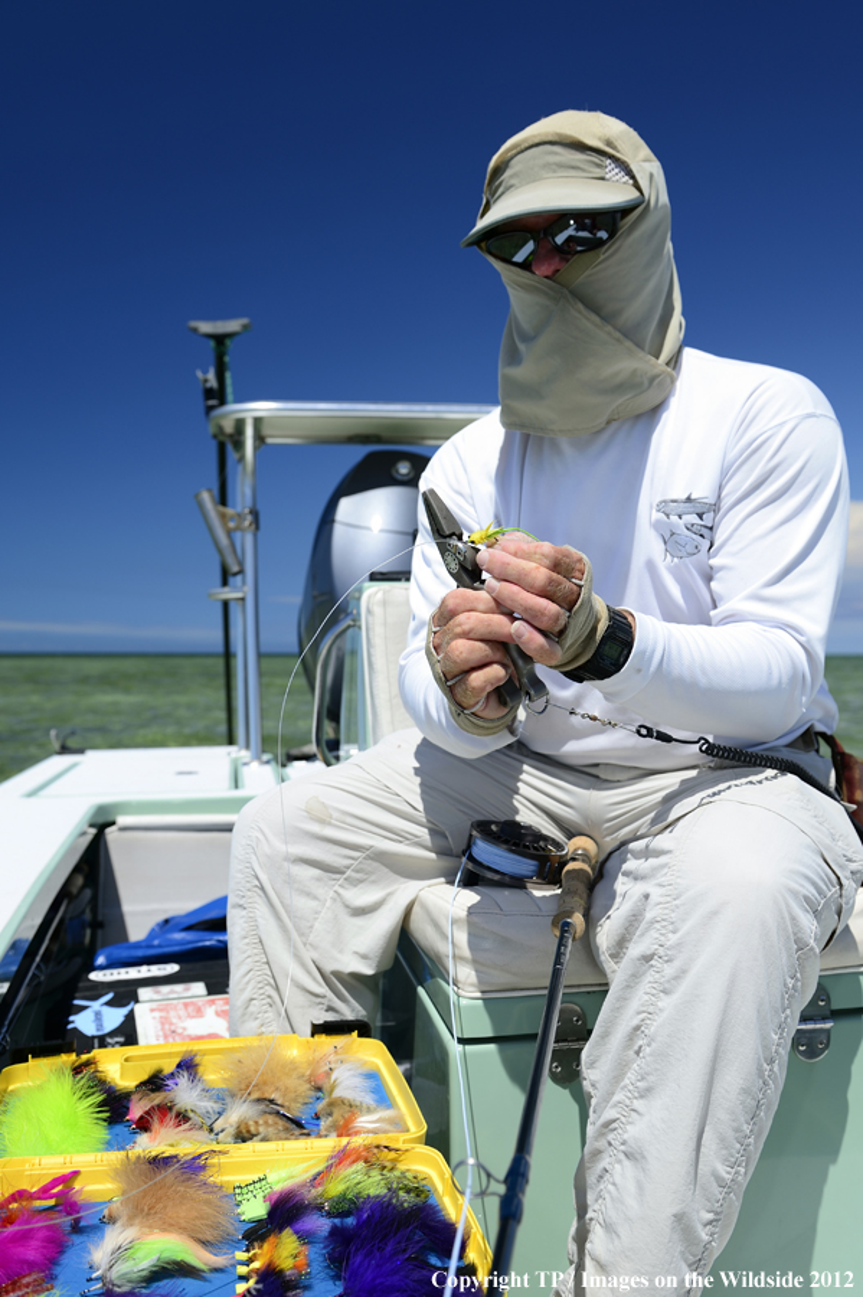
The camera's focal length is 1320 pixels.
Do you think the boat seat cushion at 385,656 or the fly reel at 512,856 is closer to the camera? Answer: fly reel
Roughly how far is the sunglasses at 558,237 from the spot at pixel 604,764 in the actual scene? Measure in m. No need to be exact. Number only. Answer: 0.6
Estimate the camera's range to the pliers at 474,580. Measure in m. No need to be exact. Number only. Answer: 1.3
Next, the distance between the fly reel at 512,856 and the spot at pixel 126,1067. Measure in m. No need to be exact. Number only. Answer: 0.4
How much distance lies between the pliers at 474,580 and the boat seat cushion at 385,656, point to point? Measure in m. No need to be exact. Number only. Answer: 0.8
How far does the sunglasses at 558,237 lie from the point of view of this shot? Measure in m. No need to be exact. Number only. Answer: 1.4
